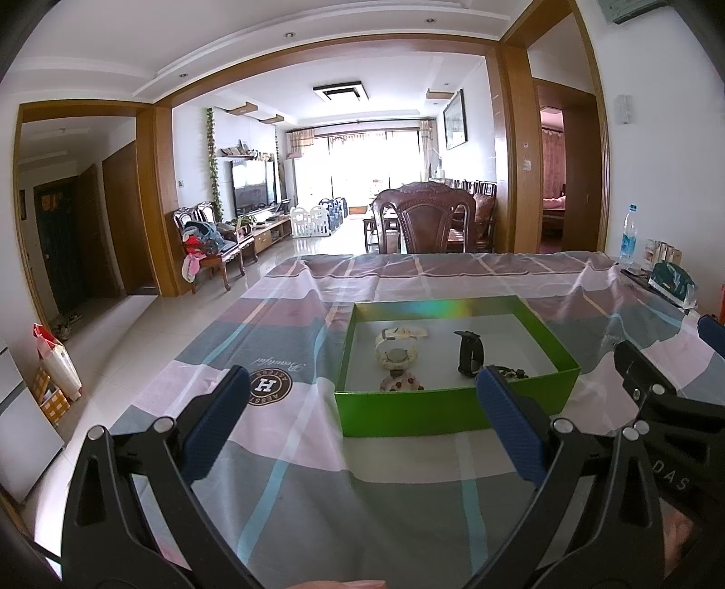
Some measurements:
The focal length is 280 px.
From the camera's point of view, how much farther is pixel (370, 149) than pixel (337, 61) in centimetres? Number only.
272
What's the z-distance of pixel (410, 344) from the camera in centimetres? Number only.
38
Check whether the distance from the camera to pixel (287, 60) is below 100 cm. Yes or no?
No
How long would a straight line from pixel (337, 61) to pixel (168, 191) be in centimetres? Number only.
254
